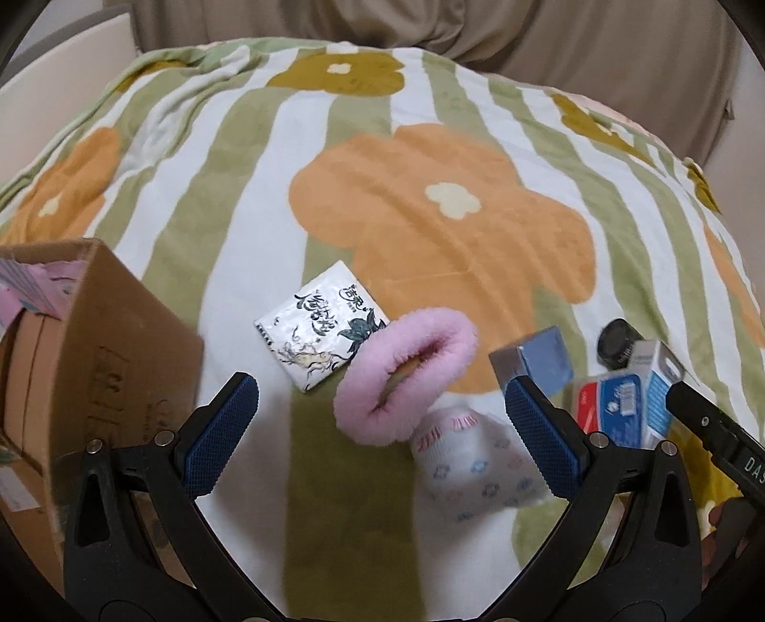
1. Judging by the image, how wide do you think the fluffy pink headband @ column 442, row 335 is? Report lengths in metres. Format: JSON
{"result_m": 0.042}
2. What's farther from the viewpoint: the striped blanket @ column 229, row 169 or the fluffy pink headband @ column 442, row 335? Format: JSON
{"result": "striped blanket"}
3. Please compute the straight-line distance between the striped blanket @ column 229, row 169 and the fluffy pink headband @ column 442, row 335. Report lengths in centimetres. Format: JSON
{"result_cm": 26.4}
